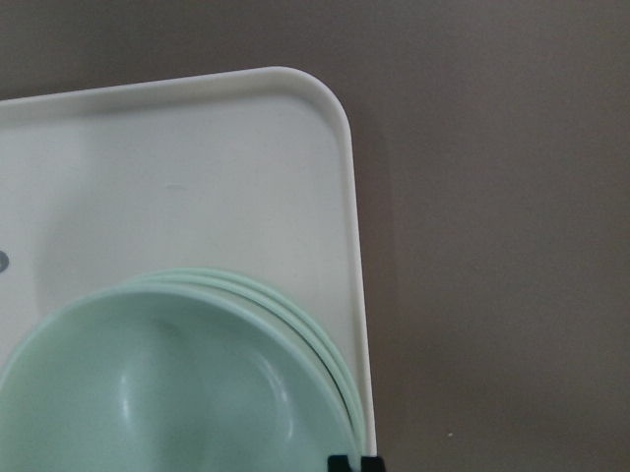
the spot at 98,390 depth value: 20.1 cm.
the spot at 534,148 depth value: 21.2 cm.
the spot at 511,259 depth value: 21.9 cm.
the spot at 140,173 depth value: 23.0 cm.
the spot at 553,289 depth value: 21.9 cm.
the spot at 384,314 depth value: 22.9 cm.
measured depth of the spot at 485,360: 22.7 cm.
